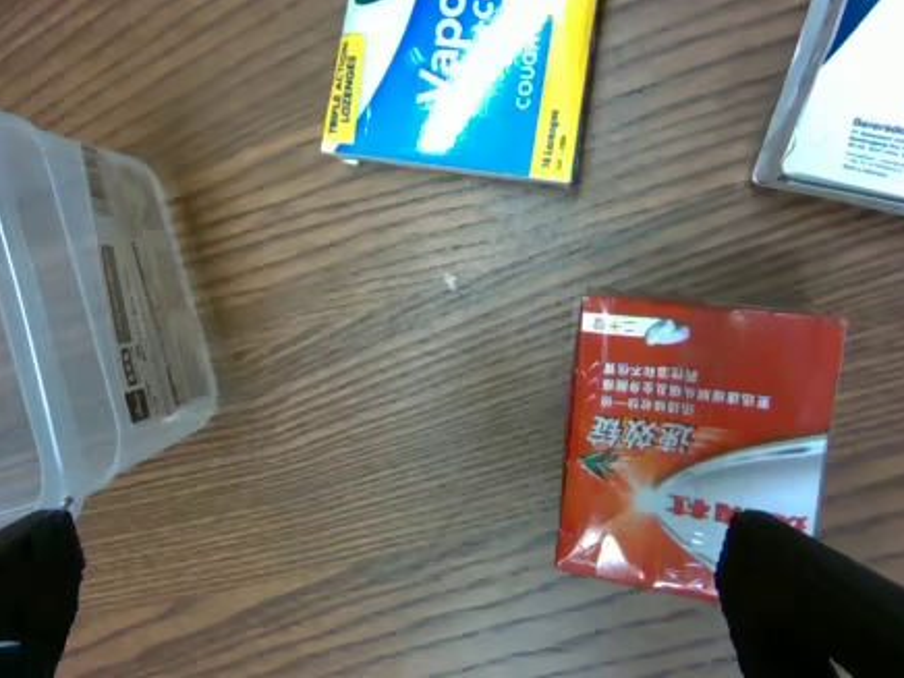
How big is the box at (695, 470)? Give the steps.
Actual span ≈ 8.7 cm
Edge pixels: (683, 593), (713, 307)
Apparent span = √((713 - 683)² + (593 - 307)²) = 288 px
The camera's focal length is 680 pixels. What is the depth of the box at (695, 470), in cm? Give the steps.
Depth = focal length × actual span / apparent span = 680 × 8.7 / 288 = 20.5 cm
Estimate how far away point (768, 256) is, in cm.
21.3
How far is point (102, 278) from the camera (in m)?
0.20
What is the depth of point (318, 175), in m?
0.25
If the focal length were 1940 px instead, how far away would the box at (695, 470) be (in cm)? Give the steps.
Depth = focal length × actual span / apparent span = 1940 × 8.7 / 288 = 58.6 cm
